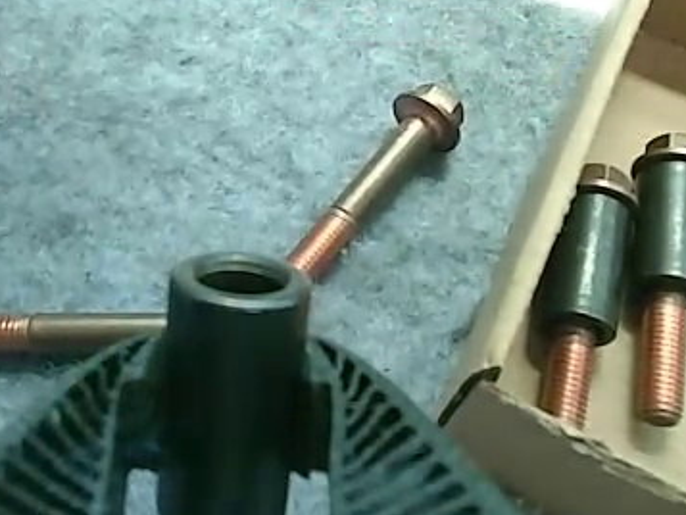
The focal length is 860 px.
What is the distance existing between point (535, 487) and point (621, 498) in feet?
0.07

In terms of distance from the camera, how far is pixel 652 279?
0.21m

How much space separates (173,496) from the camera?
0.396 ft

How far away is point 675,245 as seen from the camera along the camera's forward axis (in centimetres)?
21.4

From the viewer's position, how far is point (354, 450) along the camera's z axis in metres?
0.10

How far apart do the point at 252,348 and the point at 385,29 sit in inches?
6.58

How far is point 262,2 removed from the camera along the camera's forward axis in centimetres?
25.8

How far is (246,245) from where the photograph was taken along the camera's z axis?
219 millimetres

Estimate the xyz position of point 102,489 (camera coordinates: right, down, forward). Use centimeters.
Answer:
(-2.6, 2.5, 9.4)

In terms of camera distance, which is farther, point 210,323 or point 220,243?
point 220,243

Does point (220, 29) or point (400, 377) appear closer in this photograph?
point (400, 377)

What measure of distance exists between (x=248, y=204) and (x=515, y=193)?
72 mm

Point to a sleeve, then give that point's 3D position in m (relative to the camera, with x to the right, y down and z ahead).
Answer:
(239, 421), at (-0.014, 0.022, 0.117)

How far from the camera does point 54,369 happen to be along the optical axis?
198 millimetres

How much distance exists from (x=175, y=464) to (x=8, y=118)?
14.3cm

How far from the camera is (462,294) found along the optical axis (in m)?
0.22

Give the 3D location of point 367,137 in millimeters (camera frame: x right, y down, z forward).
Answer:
(7, -33, 239)

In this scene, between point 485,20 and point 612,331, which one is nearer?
point 612,331
